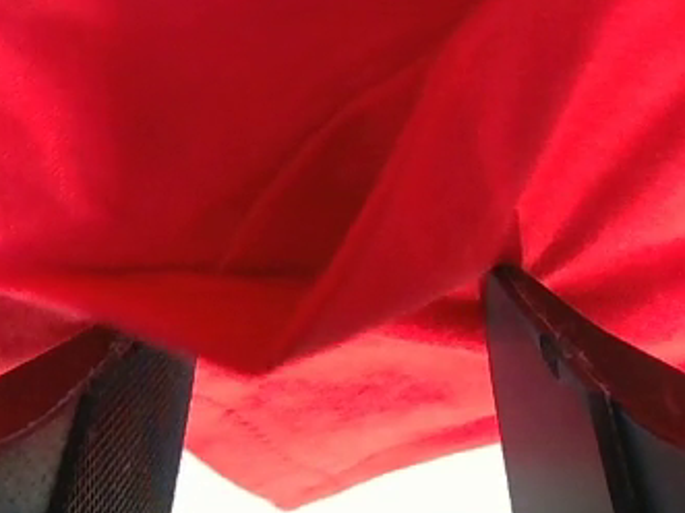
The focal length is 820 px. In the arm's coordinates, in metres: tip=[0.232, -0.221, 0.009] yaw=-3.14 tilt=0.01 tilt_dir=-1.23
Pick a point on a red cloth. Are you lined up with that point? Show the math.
Red cloth: pixel (207, 19)
Where the gripper would land: (350, 279)
Offset right in the image ~ -0.019 m
Offset up in the image ~ 0.056 m
Image right, in the arm's axes = (cos(yaw), sin(yaw)) = (cos(-3.14), sin(-3.14)) = (-1.000, -0.002)
Image up, in the arm's axes = (-sin(yaw), cos(yaw)) = (0.002, -1.000)
Move = offset right * image right + offset up * image up = -0.019 * (-1.000, -0.002) + 0.056 * (0.002, -1.000) = (0.019, -0.056) m
Target = tip + move = (0.232, -0.221) + (0.019, -0.056) = (0.251, -0.277) m
Length of the move = sqrt(0.019**2 + (-0.056)**2) = 0.059 m
Lined up (within 0.02 m)? 0.059 >= 0.02, so no
